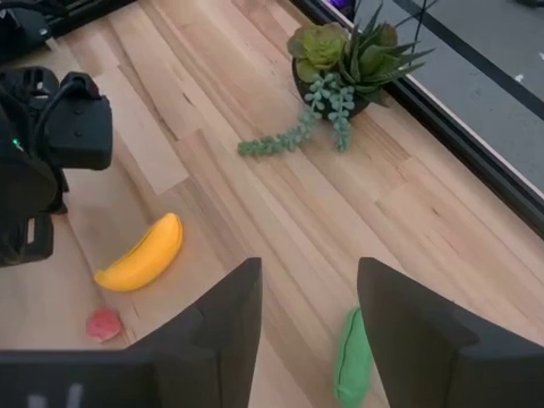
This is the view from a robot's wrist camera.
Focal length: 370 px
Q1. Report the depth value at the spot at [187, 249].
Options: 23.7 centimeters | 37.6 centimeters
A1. 37.6 centimeters

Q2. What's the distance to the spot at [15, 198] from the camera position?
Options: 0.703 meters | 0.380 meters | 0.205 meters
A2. 0.205 meters

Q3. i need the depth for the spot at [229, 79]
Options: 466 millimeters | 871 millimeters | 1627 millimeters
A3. 466 millimeters

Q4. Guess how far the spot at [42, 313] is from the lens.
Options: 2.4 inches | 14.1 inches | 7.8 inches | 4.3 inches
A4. 14.1 inches

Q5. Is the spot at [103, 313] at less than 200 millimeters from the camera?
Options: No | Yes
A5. No

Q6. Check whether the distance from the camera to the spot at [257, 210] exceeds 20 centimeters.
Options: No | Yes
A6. Yes

